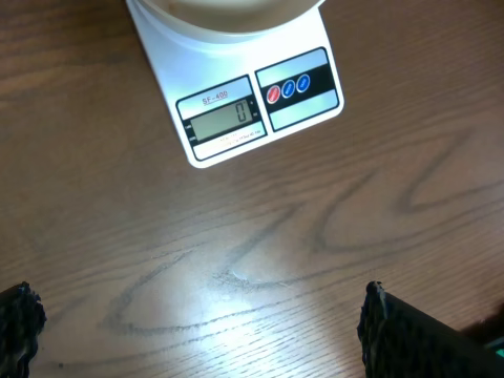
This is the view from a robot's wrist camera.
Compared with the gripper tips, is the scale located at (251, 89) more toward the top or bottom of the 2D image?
Top.
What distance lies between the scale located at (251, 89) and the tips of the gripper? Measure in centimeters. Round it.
23 centimeters.
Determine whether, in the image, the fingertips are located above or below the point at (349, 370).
Above.
